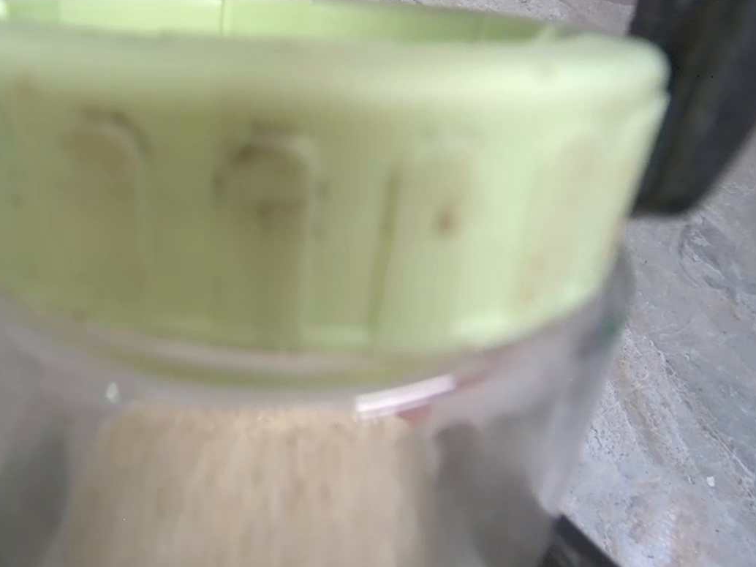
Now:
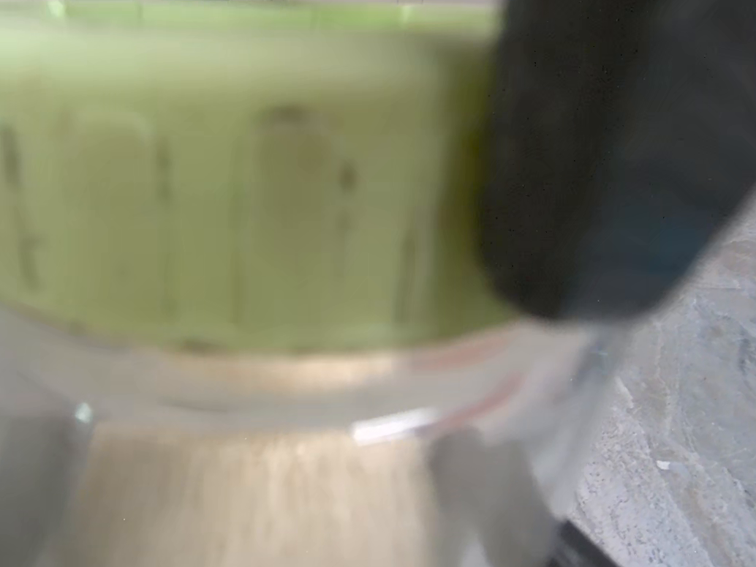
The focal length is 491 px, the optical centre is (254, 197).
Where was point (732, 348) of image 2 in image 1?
[674, 234]
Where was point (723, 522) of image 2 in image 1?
[644, 387]
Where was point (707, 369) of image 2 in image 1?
[648, 253]
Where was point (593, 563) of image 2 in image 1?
on the gripper
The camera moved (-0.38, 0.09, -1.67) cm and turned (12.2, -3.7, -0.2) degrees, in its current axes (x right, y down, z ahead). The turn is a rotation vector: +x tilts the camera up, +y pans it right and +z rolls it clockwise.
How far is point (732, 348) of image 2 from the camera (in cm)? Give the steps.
In image 1: (674, 234)
Lens distortion: small, but non-square pixels can throw off triangulation
Depth by eye ≈ 34.8 cm
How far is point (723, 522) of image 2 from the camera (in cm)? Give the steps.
In image 1: (644, 387)
Lens distortion: small, but non-square pixels can throw off triangulation
Depth by eye ≈ 27.5 cm
